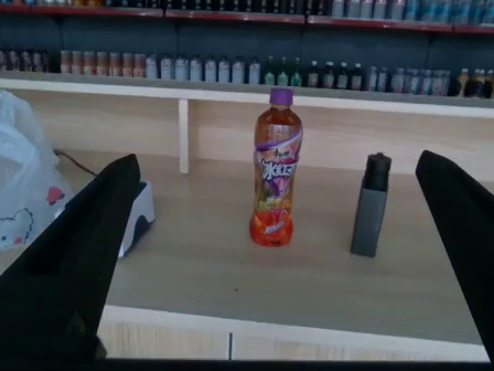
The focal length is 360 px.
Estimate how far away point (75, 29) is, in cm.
233.1
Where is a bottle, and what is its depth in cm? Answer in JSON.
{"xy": [279, 124], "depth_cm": 43.0}
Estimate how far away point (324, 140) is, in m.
0.800
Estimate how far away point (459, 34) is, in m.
2.155
